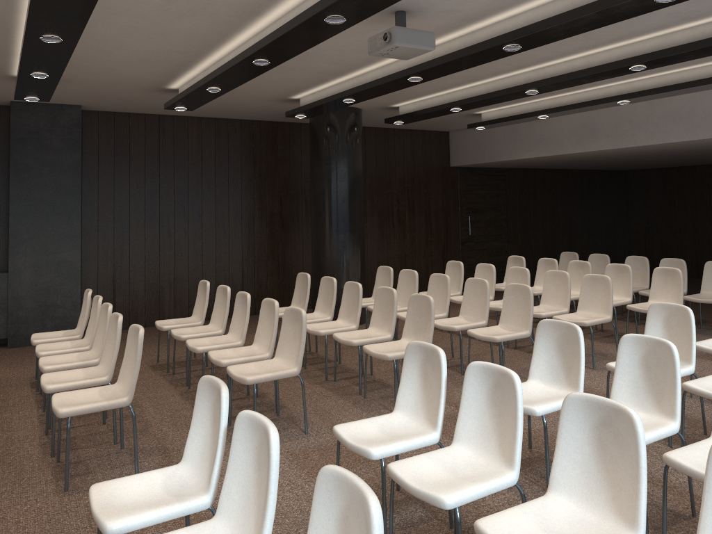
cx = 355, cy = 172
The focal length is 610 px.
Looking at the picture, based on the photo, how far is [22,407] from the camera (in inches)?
210

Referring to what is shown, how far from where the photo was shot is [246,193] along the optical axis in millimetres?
9829

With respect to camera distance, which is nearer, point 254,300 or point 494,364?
point 494,364

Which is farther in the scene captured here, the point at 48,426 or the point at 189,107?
the point at 189,107

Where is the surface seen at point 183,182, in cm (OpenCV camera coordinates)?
(-264, 15, 932)

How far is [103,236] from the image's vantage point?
343 inches

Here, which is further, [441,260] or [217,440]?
[441,260]

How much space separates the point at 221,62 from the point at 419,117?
338 cm

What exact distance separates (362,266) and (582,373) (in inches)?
205

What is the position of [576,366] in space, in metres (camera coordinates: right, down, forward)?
(1.41, 1.24, 3.90)

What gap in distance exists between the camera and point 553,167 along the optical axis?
1292 centimetres

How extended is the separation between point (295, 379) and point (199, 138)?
4.71m

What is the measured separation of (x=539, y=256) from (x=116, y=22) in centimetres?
1061

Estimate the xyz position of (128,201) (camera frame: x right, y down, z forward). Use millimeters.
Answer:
(-3316, 415, 8901)

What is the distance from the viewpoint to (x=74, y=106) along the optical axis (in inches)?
324

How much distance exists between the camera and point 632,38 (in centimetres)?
550

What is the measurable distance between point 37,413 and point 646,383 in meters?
4.74

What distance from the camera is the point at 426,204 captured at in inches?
459

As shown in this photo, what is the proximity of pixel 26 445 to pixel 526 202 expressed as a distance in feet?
34.6

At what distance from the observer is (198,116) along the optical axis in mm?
9477

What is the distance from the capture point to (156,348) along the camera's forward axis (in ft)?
24.6

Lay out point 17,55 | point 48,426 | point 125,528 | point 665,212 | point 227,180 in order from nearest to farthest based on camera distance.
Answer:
1. point 125,528
2. point 48,426
3. point 17,55
4. point 227,180
5. point 665,212

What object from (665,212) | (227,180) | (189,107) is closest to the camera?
(189,107)
